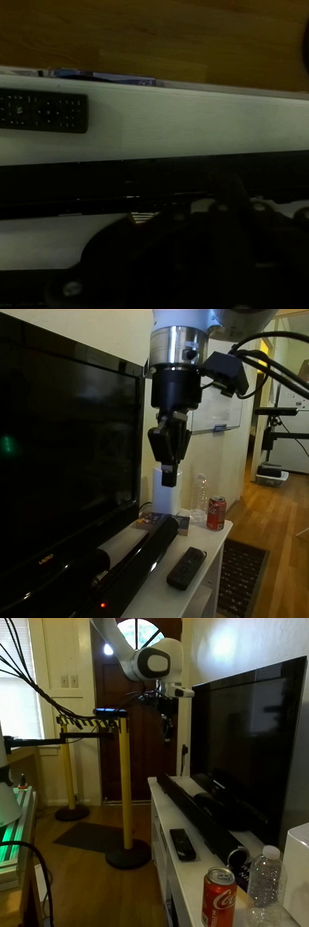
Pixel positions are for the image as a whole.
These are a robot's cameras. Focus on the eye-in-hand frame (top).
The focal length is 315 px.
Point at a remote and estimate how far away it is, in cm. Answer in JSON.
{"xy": [25, 109], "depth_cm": 43.7}
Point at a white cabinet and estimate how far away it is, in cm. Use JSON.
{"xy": [234, 120], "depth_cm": 47.3}
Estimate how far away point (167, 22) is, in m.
1.024
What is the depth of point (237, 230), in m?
0.106
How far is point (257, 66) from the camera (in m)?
1.103
